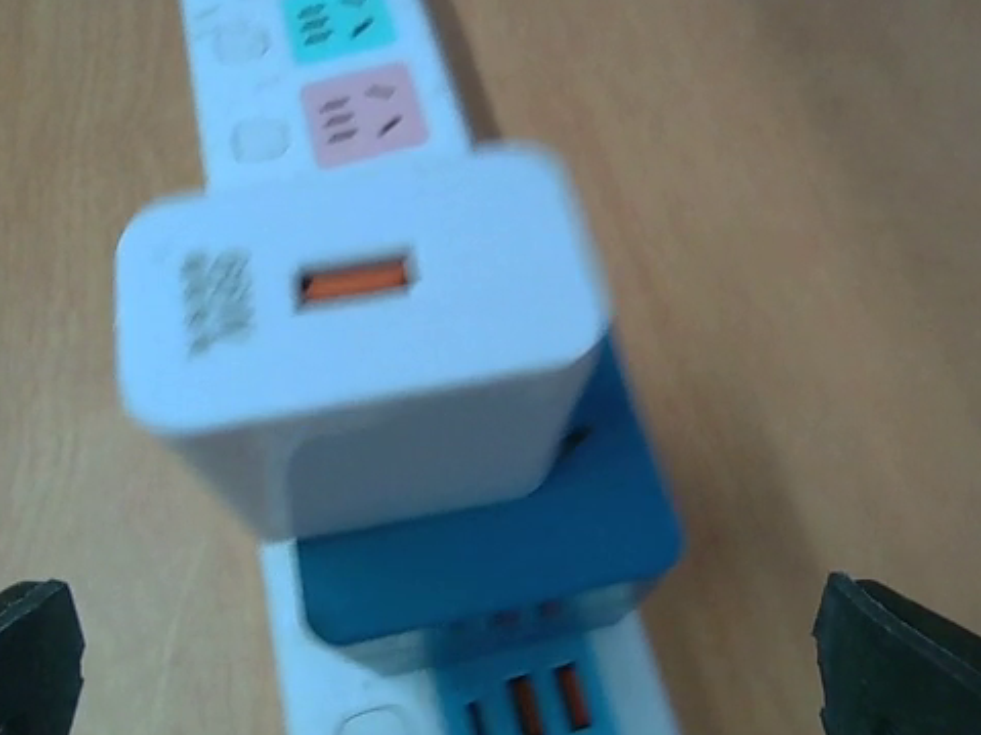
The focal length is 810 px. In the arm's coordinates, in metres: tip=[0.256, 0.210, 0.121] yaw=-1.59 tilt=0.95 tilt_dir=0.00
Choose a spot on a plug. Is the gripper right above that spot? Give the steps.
Plug: pixel (353, 349)
Where the gripper would land: (453, 687)
Error right in the picture ~ -0.008 m
Error up in the picture ~ 0.023 m
Picture right, in the arm's axes = (cos(yaw), sin(yaw)) = (cos(-1.59), sin(-1.59)) = (-0.019, -1.000)
Picture up, in the arm's axes = (-sin(yaw), cos(yaw)) = (1.000, -0.019)
Move = error right * picture right + error up * picture up = -0.008 * (-0.019, -1.000) + 0.023 * (1.000, -0.019) = (0.023, 0.008) m
Goal = tip + move = (0.256, 0.210) + (0.023, 0.008) = (0.279, 0.218) m
Length of the move = sqrt(0.023**2 + 0.008**2) = 0.024 m
Lined up (within 0.02 m)? 0.024 >= 0.02, so no
